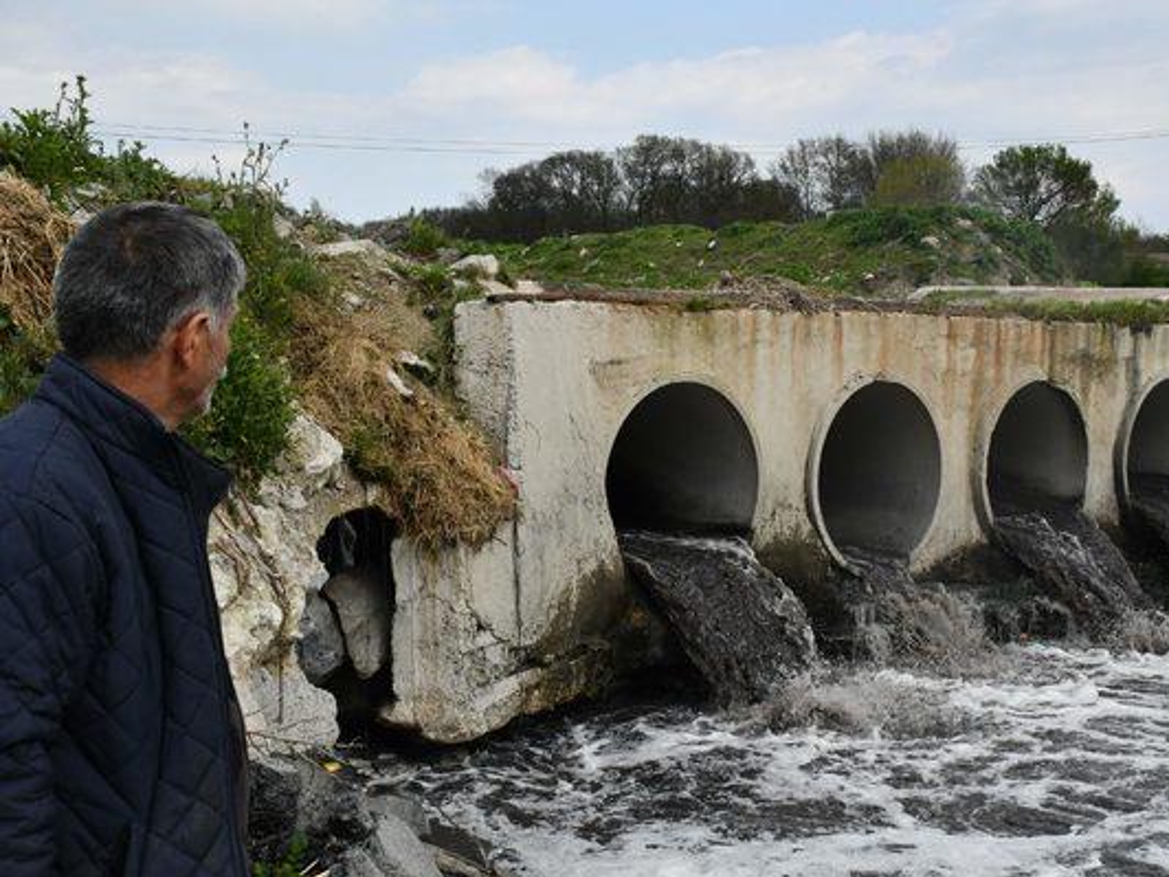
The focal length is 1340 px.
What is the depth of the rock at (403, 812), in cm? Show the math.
Edges: (367, 799), (429, 829)
Real span ~ 31.1 cm
Apparent span = sqrt((429 - 367)**2 + (829 - 799)**2) = 69 px
Distance = focal length * real span / apparent span = 1340 * 31.1 / 69 = 604.0 cm
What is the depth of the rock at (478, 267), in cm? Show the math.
Edges: (452, 264), (499, 272)
Real span ~ 35.0 cm
Apparent span = sqrt((499 - 452)**2 + (272 - 264)**2) = 48 px
Distance = focal length * real span / apparent span = 1340 * 35.0 / 48 = 977.1 cm
